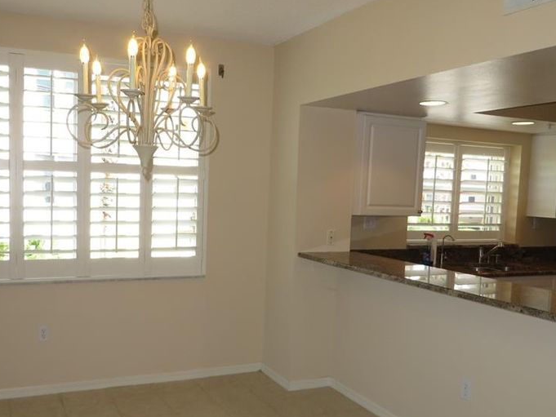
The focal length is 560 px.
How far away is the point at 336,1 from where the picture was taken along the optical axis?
333 cm

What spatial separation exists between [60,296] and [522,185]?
4.48 m

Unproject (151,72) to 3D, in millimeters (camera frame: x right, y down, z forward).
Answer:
(-464, -498, 2047)

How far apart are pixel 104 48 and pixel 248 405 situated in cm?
268

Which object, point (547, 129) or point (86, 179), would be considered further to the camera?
point (547, 129)

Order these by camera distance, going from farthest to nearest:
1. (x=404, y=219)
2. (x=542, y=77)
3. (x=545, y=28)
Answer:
(x=404, y=219), (x=542, y=77), (x=545, y=28)

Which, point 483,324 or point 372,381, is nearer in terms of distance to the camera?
point 483,324

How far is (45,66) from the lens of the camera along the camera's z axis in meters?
3.69

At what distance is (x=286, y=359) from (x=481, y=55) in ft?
8.38

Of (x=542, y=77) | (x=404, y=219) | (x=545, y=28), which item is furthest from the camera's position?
(x=404, y=219)

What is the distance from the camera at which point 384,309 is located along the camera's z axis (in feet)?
12.6

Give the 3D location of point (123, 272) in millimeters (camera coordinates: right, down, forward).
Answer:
(-1126, 464, 3993)

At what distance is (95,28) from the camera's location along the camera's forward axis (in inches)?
152

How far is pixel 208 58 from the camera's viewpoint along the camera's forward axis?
4.20m

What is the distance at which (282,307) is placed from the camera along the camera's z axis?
4292 mm

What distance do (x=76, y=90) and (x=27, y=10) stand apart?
0.57m

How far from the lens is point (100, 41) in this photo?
3882mm

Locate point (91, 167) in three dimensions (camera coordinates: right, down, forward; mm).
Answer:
(-1291, -283, 3817)

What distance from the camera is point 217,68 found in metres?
4.23

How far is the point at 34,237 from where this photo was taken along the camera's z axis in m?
3.67

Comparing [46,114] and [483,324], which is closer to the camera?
[483,324]

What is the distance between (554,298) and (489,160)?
3.22 meters

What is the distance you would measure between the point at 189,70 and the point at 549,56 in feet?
5.01
